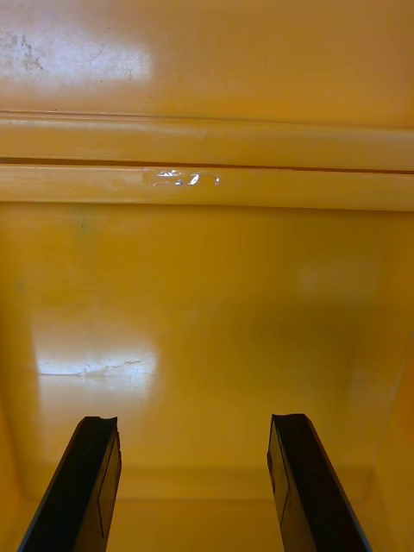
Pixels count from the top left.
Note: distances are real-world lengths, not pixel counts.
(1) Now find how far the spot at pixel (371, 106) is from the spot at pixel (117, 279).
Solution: 18.1 centimetres
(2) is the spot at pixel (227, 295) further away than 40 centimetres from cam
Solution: no
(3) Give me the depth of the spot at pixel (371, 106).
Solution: 18.5 centimetres
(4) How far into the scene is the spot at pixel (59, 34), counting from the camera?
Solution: 17.3 centimetres
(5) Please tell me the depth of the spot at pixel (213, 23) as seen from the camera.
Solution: 17.2 centimetres
